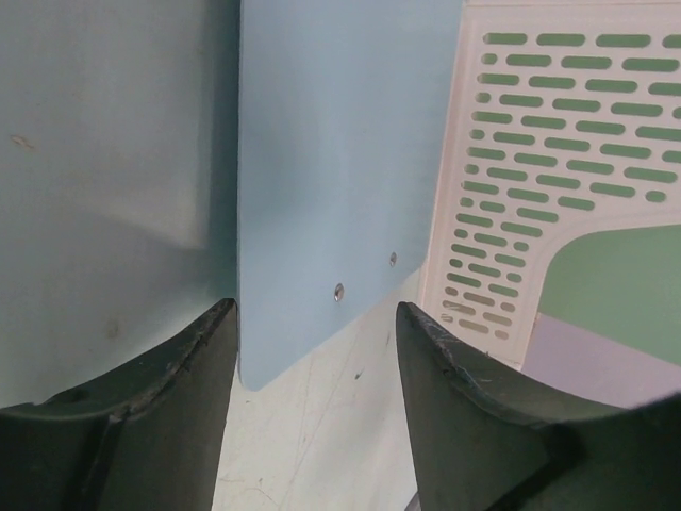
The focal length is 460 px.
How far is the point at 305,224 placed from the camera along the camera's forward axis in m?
0.18

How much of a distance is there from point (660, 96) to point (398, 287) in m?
0.19

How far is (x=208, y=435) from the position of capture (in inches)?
3.89

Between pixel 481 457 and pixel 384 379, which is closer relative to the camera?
pixel 481 457

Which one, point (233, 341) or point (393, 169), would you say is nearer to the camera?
point (233, 341)

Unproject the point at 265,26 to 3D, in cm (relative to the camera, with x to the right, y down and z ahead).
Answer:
(-2.3, -7.1, 14.1)

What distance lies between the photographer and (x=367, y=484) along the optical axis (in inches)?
15.27

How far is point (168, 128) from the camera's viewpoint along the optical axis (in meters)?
0.12

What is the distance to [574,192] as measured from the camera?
30.1 cm

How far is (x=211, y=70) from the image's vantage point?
0.427 ft

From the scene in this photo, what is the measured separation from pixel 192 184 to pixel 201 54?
0.119ft

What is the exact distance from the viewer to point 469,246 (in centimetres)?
34.6

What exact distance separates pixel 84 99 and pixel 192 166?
1.44 inches

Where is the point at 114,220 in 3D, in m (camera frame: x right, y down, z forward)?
(-0.058, -0.009, 0.114)

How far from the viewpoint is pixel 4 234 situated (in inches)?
3.62

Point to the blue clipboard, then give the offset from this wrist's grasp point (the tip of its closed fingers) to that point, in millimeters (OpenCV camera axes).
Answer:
(339, 160), offset (6, -58, 43)

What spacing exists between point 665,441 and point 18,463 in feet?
0.19
